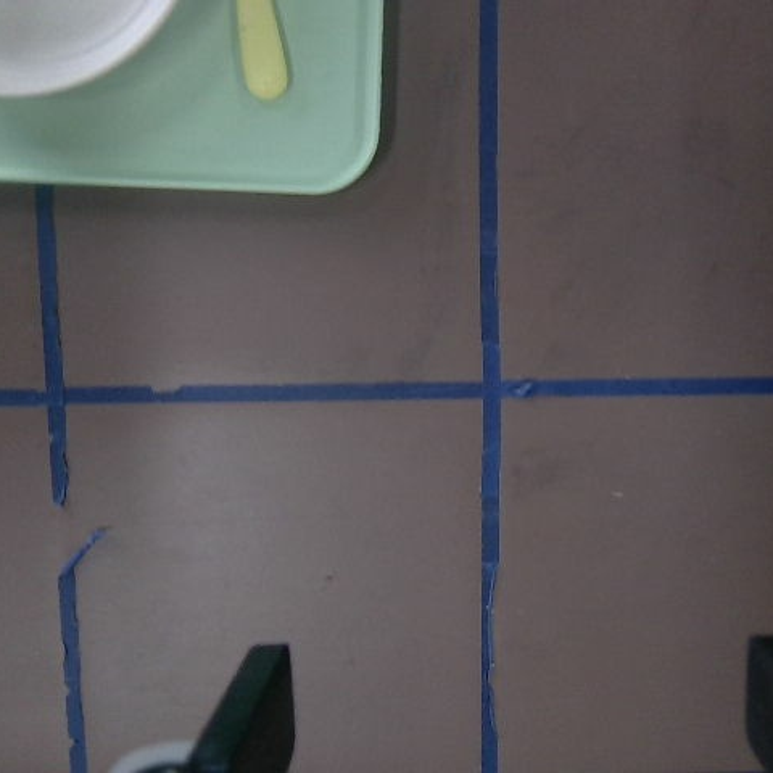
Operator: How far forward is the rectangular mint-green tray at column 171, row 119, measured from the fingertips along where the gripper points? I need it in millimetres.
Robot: Only counting the approach direction, the rectangular mint-green tray is forward of the fingertip plane by 260 millimeters.
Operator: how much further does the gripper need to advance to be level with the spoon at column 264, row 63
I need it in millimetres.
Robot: Measured along the approach axis, the fingertips are short of the spoon at column 264, row 63 by 259 millimeters.
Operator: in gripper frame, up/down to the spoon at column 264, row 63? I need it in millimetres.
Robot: To line the gripper up with the spoon at column 264, row 63 in its own frame, it must move 205 millimeters up.
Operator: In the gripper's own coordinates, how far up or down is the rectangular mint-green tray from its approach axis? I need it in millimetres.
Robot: In end-effector coordinates, the vertical delta from the gripper's pointing axis to the rectangular mint-green tray is 177 millimeters up.
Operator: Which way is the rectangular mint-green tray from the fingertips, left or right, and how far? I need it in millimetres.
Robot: Measured left/right from the fingertips, the rectangular mint-green tray sits 169 millimeters to the left.
